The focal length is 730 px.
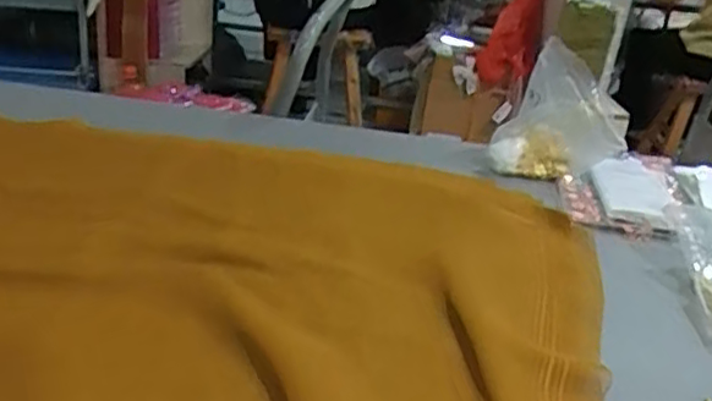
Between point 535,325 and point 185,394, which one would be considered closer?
point 185,394

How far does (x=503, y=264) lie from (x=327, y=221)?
0.719 ft

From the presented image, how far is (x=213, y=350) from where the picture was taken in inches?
24.99

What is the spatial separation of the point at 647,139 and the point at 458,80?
0.747 metres

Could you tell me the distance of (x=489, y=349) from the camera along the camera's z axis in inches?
26.05

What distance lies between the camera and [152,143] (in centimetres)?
103.7

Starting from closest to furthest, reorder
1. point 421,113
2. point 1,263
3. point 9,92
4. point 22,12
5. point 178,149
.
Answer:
point 1,263 < point 178,149 < point 9,92 < point 22,12 < point 421,113

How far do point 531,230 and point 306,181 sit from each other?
0.293m

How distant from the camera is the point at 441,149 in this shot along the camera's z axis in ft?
4.001

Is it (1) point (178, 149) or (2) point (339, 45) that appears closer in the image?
(1) point (178, 149)

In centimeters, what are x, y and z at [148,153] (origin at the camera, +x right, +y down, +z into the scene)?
(-27.8, -6.3, 98.4)

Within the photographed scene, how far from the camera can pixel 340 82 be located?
9.223 ft

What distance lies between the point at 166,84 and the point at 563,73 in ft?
6.225

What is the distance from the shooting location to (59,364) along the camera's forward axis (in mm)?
615

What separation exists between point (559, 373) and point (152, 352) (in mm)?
362

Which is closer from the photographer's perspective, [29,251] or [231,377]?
[231,377]

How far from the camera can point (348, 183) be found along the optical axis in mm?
952

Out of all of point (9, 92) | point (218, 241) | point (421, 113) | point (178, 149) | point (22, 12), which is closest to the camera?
point (218, 241)

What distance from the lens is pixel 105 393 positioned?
607 millimetres

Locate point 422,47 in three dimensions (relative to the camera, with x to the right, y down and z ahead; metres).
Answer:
(0.249, -0.573, 2.739)

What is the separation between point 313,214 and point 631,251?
39.1cm

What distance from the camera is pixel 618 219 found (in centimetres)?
94.4

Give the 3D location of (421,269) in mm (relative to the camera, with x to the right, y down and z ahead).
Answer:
(68, 72, 765)
